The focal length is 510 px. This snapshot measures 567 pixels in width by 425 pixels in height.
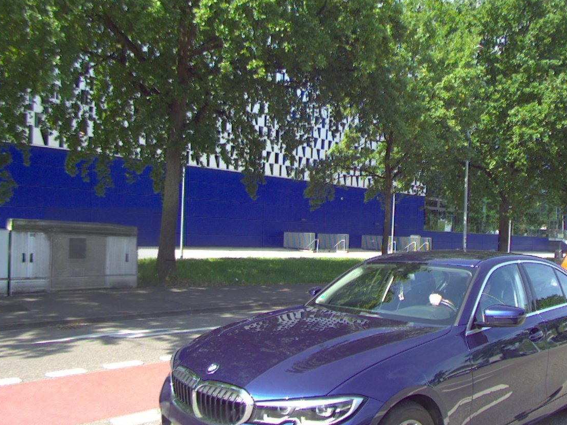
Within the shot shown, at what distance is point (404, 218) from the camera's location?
43949mm

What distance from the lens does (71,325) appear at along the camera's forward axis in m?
9.22

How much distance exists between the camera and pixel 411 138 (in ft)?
64.8

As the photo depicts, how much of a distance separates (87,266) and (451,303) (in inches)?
417

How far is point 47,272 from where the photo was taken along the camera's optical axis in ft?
39.4

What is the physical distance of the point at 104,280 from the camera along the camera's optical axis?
12893 millimetres

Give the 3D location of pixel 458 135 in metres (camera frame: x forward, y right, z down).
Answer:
(18.85, 6.42, -2.71)

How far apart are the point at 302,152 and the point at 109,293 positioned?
83.8 ft

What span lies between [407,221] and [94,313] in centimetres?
3727

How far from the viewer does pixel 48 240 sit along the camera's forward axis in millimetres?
12044

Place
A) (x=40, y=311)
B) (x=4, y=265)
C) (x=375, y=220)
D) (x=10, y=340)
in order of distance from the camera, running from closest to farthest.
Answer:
(x=10, y=340) < (x=40, y=311) < (x=4, y=265) < (x=375, y=220)

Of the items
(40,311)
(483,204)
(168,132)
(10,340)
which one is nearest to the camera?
(10,340)

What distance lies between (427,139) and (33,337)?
534 inches

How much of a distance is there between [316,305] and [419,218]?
42.8 meters

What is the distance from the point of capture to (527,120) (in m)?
23.0

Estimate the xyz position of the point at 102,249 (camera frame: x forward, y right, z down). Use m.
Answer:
(12.87, -4.54, 0.91)

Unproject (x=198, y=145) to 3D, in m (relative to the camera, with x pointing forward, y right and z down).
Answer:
(14.36, -2.35, -1.77)

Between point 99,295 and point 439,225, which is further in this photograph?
point 439,225

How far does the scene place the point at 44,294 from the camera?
11.9 meters

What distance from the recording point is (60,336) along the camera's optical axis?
315 inches

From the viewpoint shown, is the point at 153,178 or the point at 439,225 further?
the point at 439,225

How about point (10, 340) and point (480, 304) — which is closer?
point (480, 304)

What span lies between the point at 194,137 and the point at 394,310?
34.7 ft
